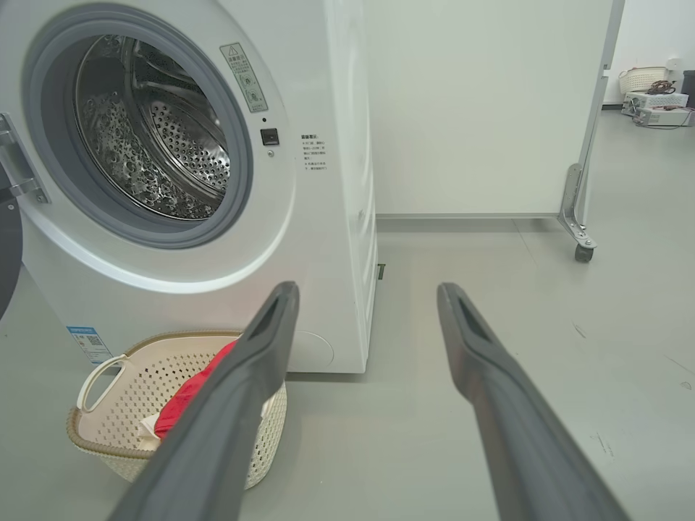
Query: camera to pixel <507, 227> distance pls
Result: approx. 1157 millimetres
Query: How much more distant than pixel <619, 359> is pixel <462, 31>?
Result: approx. 248 millimetres
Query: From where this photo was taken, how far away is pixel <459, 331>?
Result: approx. 93 millimetres
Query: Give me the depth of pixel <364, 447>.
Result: approx. 529 millimetres
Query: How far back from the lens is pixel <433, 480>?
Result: approx. 471 millimetres
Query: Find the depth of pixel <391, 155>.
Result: approx. 1038 millimetres
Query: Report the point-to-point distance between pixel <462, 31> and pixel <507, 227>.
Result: approx. 576 millimetres
